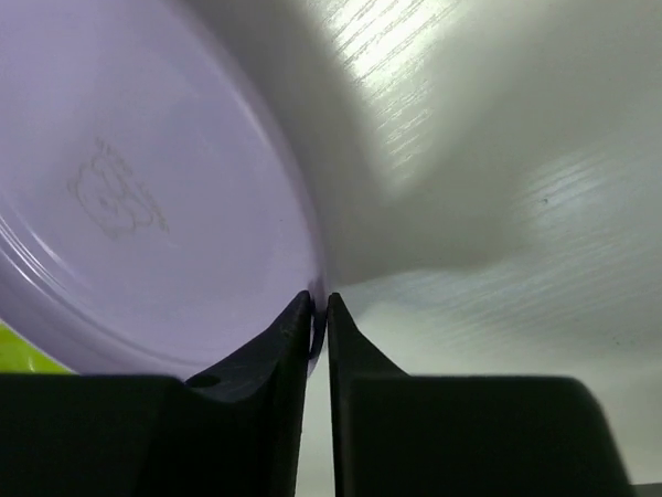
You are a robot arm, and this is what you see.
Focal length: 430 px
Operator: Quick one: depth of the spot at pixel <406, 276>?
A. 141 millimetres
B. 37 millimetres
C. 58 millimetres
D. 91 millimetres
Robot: A.
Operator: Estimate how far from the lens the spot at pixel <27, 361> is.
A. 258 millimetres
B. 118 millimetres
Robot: A.
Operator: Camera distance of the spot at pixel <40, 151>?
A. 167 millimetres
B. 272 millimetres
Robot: A.
